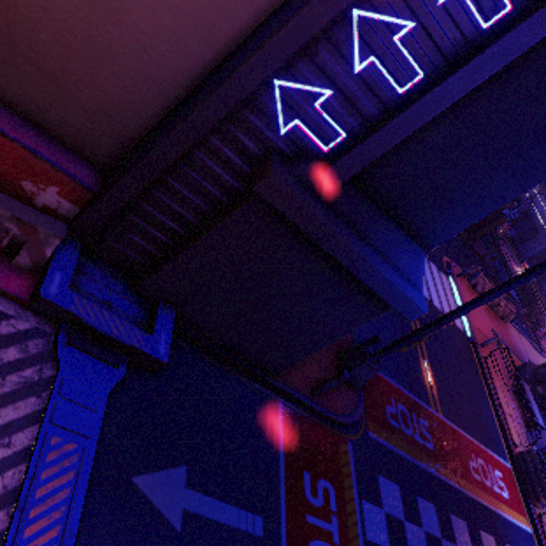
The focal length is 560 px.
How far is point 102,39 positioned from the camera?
8.34 m

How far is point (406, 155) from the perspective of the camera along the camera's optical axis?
30.1ft

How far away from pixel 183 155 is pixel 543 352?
37226 mm

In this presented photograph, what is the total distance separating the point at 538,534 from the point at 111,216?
19.7 metres

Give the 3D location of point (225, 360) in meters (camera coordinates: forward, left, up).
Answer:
(12.03, 0.98, -1.89)

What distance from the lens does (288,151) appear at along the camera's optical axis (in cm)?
906

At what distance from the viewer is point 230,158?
30.0 feet

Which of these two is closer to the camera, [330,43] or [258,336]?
[330,43]

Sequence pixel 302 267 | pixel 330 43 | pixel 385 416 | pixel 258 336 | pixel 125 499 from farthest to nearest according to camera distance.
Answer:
pixel 385 416 → pixel 258 336 → pixel 302 267 → pixel 125 499 → pixel 330 43

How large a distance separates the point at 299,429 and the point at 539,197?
51.9 metres

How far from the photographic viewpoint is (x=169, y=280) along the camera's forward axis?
10.5 metres

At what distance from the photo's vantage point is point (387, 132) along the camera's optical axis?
28.1ft

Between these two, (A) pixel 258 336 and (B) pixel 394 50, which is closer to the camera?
(B) pixel 394 50

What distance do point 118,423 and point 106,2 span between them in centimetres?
631

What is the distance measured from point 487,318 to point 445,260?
407 cm

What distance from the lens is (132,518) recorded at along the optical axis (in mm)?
8521

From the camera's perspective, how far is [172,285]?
10628mm

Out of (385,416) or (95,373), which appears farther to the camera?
(385,416)

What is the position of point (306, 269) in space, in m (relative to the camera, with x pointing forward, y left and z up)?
(10.37, -0.65, 0.05)

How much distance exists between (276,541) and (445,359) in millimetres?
14355

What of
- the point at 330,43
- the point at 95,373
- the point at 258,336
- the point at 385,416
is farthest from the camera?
the point at 385,416

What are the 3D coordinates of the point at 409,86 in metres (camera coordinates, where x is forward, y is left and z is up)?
(8.30, -2.06, 2.75)

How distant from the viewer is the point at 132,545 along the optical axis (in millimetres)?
8291
